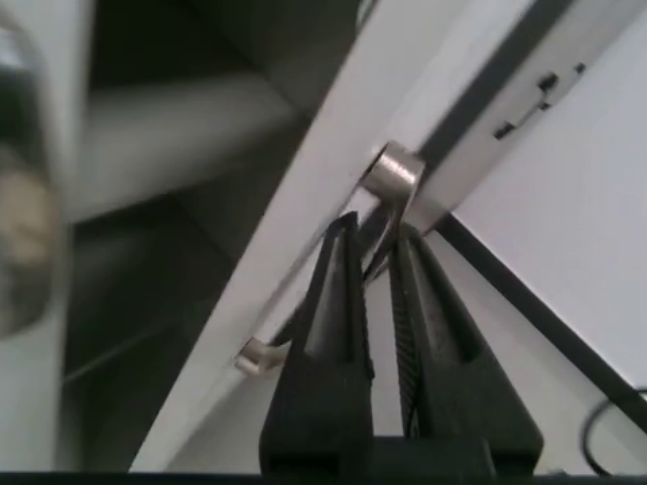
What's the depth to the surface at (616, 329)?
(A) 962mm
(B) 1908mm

(A) 962mm

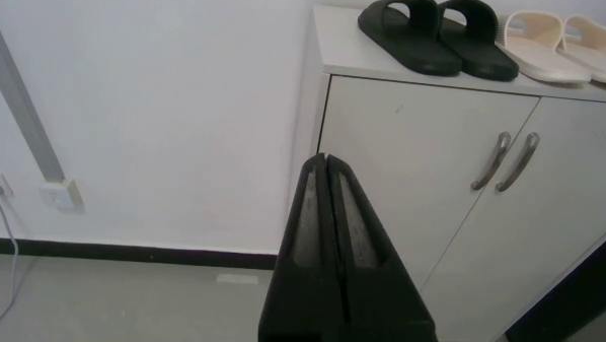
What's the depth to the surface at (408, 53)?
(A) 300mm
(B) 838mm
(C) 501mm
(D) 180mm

(A) 300mm

